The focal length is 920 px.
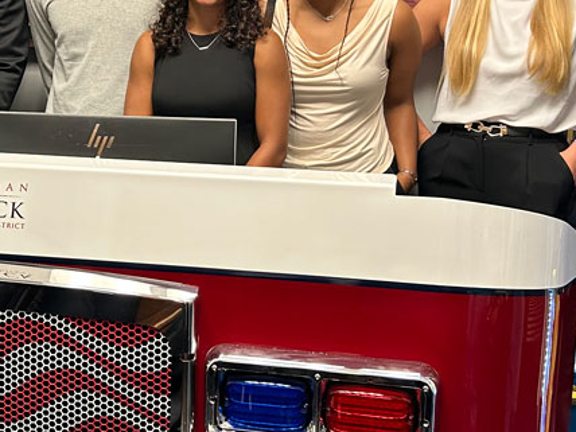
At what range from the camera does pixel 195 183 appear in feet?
3.68

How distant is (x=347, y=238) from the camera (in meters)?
1.10

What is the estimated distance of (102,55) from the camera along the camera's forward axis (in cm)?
269

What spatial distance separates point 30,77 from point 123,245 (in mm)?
1986

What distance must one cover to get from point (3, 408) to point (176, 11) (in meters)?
1.49

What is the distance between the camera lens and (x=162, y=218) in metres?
1.12

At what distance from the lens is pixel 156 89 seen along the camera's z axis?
7.74ft

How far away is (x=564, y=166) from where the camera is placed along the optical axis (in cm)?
257

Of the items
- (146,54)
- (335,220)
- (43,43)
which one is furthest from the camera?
(43,43)

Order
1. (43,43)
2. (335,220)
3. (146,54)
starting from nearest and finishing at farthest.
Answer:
(335,220)
(146,54)
(43,43)

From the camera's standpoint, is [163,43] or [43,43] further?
[43,43]

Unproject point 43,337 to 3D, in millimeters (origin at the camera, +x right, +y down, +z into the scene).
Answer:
(-310, 154, 1160)

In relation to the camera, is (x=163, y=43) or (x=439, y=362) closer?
(x=439, y=362)

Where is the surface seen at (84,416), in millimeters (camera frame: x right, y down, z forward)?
(-262, 256, 1183)

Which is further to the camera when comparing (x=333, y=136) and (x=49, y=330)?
(x=333, y=136)

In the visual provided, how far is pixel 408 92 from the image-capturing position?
2728 millimetres

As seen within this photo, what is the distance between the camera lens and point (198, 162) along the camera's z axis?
1321 mm

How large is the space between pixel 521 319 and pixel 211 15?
1538 mm

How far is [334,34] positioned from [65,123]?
1396 mm

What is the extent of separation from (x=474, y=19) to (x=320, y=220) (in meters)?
1.68

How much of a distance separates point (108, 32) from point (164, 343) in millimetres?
1742

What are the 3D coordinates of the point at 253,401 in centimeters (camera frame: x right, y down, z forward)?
(-4, 22, 113)

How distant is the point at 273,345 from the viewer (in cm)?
114
